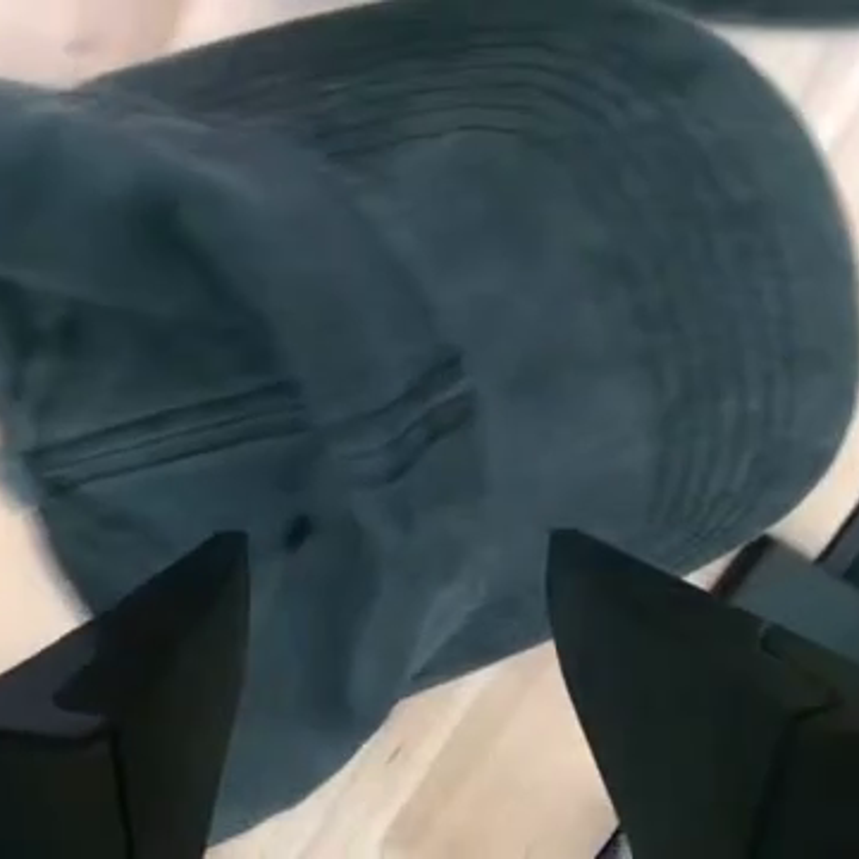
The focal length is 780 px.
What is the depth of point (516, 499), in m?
0.197
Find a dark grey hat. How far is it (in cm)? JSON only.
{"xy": [387, 277], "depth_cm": 17.4}
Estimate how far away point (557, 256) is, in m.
0.180
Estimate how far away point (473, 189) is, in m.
0.176
